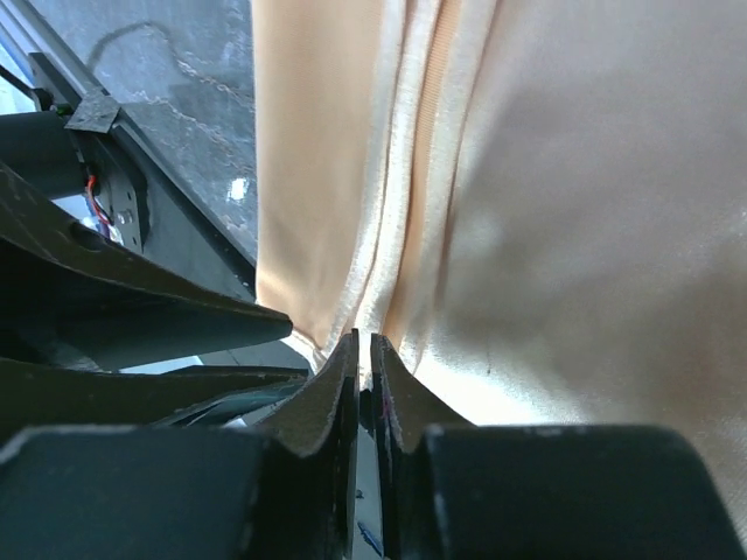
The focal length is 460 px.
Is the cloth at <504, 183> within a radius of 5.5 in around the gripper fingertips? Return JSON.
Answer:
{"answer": true}
